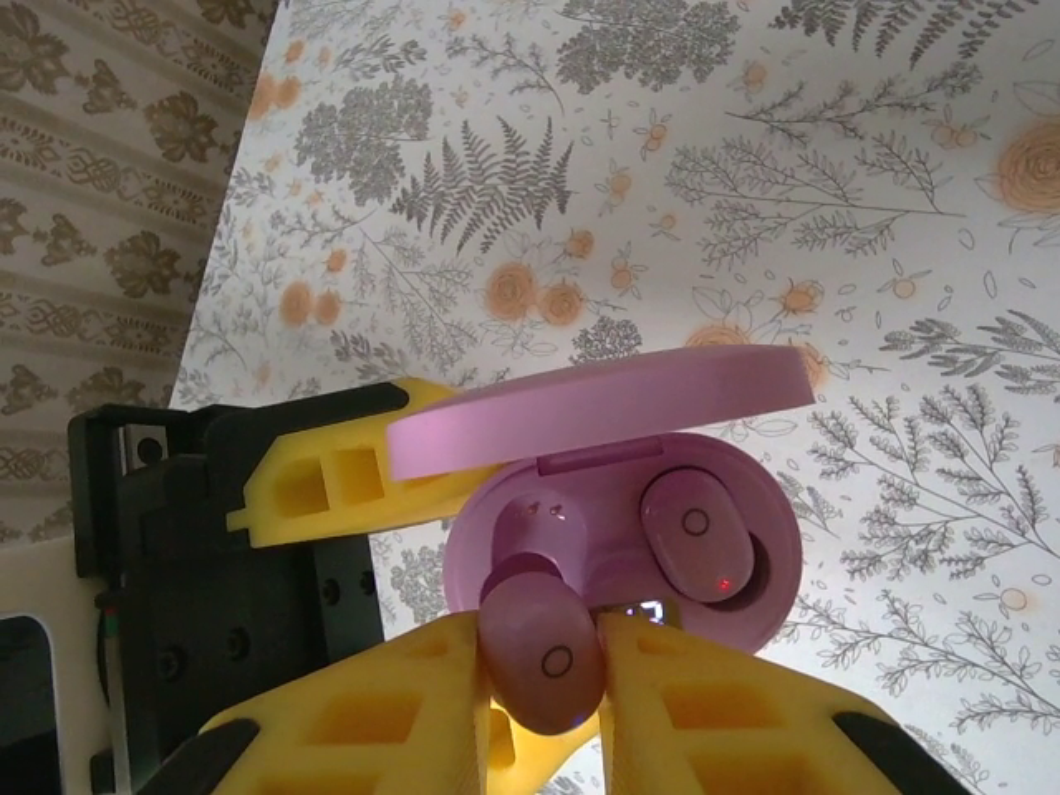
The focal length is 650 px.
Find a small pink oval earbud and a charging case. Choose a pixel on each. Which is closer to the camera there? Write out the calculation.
Small pink oval earbud: pixel (539, 645), depth ≈ 7.9 cm
Charging case: pixel (646, 512), depth ≈ 10.4 cm
Comparison: 7.9 < 10.4
Answer: small pink oval earbud
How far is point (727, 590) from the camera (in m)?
0.102
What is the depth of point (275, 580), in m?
0.147
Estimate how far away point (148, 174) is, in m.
0.624
